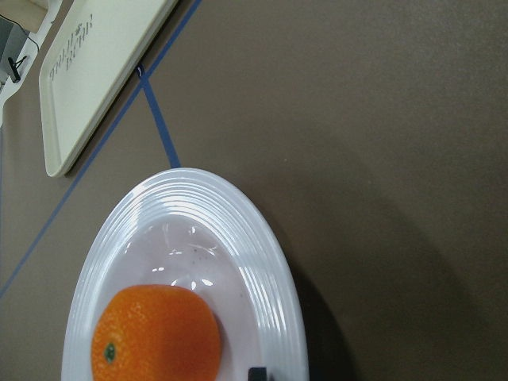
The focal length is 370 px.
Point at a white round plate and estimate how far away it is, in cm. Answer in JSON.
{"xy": [184, 229], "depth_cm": 22.0}
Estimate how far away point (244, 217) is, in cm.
17.6
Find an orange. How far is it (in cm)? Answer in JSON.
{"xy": [155, 332], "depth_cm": 17.1}
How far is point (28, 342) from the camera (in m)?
0.41
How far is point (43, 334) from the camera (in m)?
0.39
